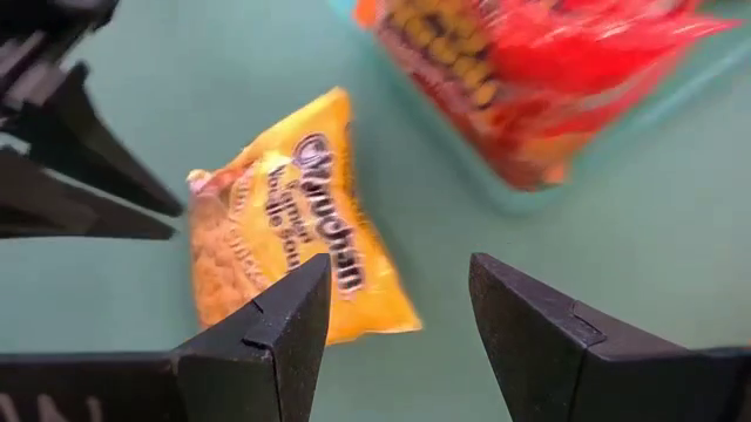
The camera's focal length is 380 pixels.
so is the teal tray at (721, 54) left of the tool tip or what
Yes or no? no
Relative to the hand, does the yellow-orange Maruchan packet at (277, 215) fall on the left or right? Left.
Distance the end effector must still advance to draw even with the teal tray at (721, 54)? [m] Around 0.139 m forward.
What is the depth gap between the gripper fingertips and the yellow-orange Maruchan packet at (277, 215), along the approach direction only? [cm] 8.7 cm ahead.
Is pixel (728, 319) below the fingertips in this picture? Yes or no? Yes.
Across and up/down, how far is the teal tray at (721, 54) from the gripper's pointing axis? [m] Shift 0.189 m right and 0.064 m up.
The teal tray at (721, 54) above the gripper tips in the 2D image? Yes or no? Yes.
